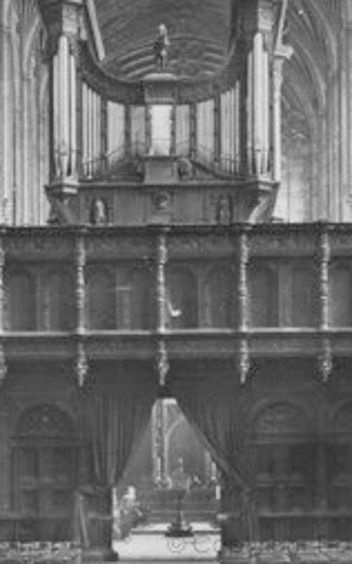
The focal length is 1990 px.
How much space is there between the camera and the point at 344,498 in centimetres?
4102

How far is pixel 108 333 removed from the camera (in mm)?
39865

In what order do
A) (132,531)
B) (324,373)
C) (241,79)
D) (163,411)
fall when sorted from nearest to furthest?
(324,373), (241,79), (132,531), (163,411)

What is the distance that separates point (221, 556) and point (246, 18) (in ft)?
66.2

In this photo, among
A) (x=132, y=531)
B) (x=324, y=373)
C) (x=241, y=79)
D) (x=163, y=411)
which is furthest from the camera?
(x=163, y=411)

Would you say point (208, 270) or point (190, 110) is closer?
point (208, 270)

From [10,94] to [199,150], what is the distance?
29.5 metres

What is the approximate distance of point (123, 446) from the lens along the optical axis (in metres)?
41.4

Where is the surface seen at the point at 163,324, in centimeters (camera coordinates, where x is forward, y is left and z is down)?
(3980, 25, 84)

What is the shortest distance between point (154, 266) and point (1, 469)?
5.35m

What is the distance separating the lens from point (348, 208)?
76213 mm

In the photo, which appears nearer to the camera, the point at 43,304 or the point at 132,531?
the point at 43,304

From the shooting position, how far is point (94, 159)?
50272 mm

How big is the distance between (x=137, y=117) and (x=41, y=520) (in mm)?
13443

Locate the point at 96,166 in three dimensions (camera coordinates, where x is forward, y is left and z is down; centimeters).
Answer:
(5012, 199, -292)

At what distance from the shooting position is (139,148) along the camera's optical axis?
1968 inches

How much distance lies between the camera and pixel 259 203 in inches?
1918

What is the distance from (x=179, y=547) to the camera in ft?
157

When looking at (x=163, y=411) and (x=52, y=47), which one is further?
(x=163, y=411)

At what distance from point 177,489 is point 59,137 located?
2151 centimetres

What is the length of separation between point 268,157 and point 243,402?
9094 millimetres

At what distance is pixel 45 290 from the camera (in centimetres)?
4009

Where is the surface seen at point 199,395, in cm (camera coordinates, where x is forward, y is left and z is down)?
(4123, -48, 234)
